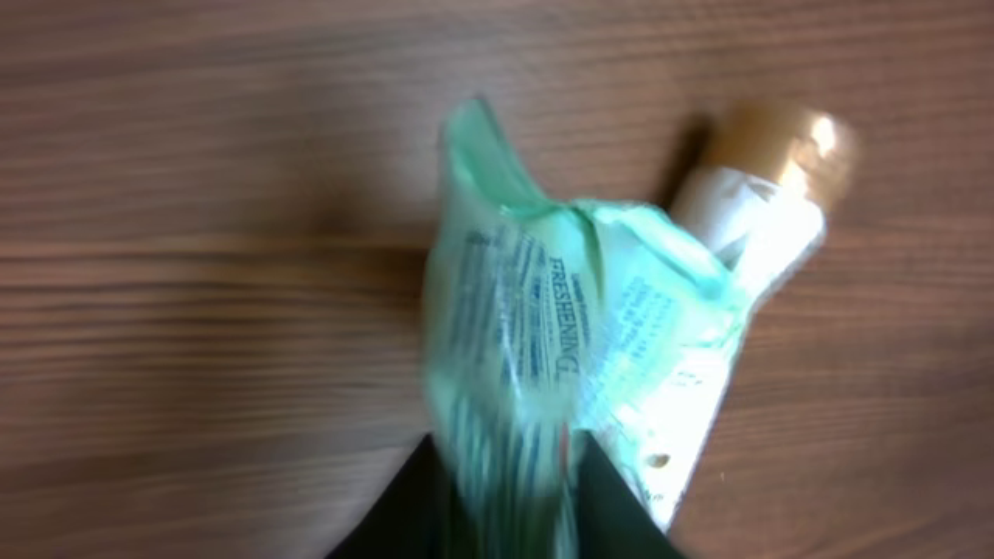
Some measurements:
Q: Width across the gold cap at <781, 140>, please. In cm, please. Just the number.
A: 2.6
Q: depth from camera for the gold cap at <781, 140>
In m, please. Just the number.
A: 0.164
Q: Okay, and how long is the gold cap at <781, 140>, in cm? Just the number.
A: 4.6
